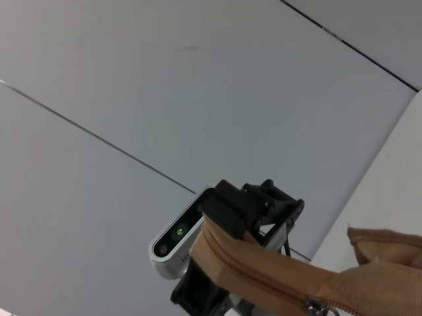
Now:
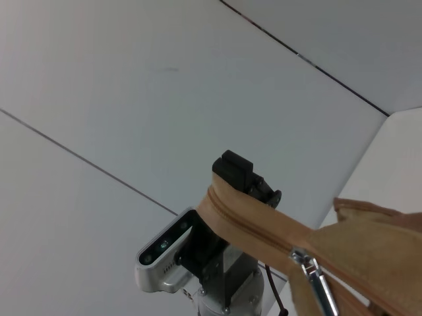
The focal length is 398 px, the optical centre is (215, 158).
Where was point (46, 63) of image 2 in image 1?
[63, 44]
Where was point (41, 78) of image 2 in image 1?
[58, 59]
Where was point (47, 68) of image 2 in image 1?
[64, 49]
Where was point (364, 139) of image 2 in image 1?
[391, 115]
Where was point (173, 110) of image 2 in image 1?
[192, 90]
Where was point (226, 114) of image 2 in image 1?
[247, 93]
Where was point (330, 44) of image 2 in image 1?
[357, 17]
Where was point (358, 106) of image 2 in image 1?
[385, 82]
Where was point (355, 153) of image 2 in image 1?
[381, 130]
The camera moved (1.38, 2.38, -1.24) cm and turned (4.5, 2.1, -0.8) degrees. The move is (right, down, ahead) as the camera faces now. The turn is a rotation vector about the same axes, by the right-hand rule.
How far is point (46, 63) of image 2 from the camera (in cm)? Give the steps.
Same point in image 1: (63, 44)
Lens distortion: small
With the camera's turn undone = (63, 44) rotated by (-4.5, -2.1, 0.8) degrees = (51, 74)
Disparity in y = 74 - 63 = 11 px
Pixels from centre = 74 - 158 = -84 px
Depth = (focal length * move down - pixels from centre * move ahead) / disparity = (398 * 2.38 - (-84) * (-1.24)) / 11 = (947.24 - 104.16) / 11 = 843.08 / 11 = 76.6 cm
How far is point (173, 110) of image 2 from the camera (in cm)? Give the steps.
Same point in image 1: (192, 90)
Lens distortion: small
With the camera's turn undone = (192, 90) rotated by (-4.5, -2.1, 0.8) degrees = (178, 121)
Disparity in y = 121 - 110 = 11 px
Pixels from centre = 121 - 158 = -37 px
Depth = (focal length * move down - pixels from centre * move ahead) / disparity = (398 * 2.38 - (-37) * (-1.24)) / 11 = (947.24 - 45.88) / 11 = 901.36 / 11 = 81.9 cm
